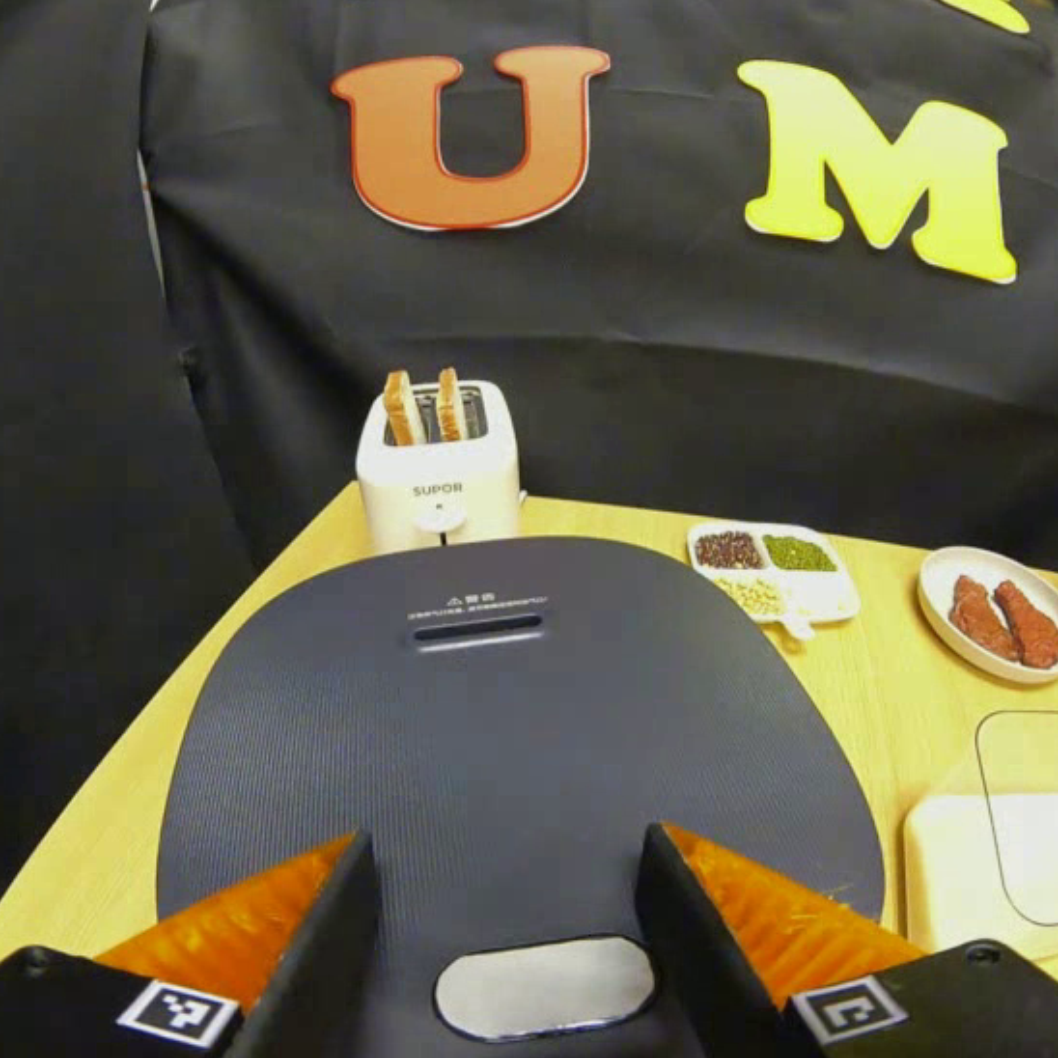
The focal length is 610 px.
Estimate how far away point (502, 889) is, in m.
0.130
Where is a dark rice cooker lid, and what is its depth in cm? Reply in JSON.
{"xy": [510, 750], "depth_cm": 16.7}
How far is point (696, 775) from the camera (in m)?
0.158
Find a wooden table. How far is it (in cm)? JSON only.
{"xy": [896, 750], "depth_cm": 37.8}
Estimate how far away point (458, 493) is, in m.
0.427
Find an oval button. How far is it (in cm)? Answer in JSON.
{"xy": [545, 987], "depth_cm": 10.5}
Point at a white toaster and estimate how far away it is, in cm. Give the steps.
Position in the image: (437, 460)
Edge pixels: (356, 474), (517, 453)
Span in pixels = √((517 − 356)² + (474 − 453)²) = 162 px
Physical span ≈ 11.9 cm
Distance from the camera = focal length × physical span / span in pixels = 610 × 11.9 / 162 = 44.8 cm
